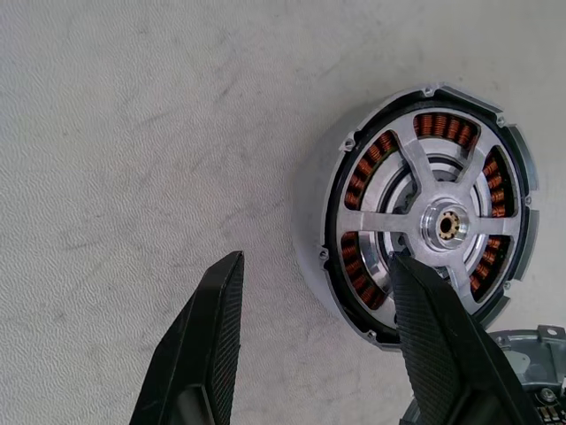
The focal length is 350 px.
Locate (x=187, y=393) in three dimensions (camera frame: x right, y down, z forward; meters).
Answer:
(-0.016, 0.032, 0.060)

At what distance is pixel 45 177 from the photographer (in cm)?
10.9

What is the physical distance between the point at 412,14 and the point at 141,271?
0.510 ft

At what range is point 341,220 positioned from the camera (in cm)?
11.5

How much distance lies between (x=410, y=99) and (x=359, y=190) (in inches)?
1.45

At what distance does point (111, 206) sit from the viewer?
116mm

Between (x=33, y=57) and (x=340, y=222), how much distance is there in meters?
0.11

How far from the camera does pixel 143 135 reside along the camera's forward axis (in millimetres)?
119

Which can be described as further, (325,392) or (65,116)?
(325,392)

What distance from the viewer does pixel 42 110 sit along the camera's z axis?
0.353 ft

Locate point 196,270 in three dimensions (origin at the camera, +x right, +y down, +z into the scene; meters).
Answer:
(-0.030, 0.022, 0.128)

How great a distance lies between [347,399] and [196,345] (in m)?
0.11

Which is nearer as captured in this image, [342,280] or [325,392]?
[342,280]

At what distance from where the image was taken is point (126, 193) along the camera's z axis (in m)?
0.12

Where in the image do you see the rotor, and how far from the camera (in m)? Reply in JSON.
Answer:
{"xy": [442, 222], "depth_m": 0.124}

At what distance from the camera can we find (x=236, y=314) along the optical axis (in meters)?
0.10

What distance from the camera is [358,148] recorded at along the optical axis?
0.381 feet

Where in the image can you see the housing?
(305, 230)

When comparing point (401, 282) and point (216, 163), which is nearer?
point (401, 282)
